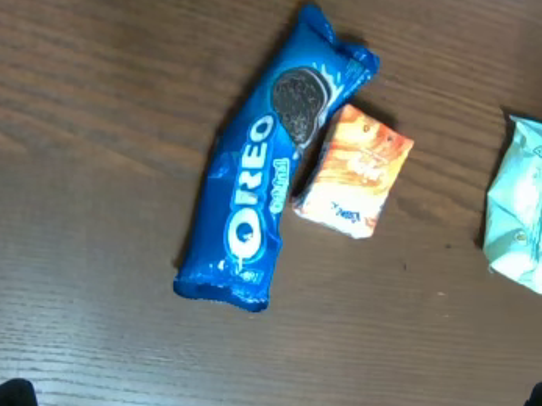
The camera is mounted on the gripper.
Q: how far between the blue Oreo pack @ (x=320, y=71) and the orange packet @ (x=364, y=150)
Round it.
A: Approx. 5 centimeters.
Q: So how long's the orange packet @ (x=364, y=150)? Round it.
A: Approx. 7 centimeters.
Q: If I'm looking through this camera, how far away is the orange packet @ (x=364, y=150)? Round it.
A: Approx. 31 centimeters.
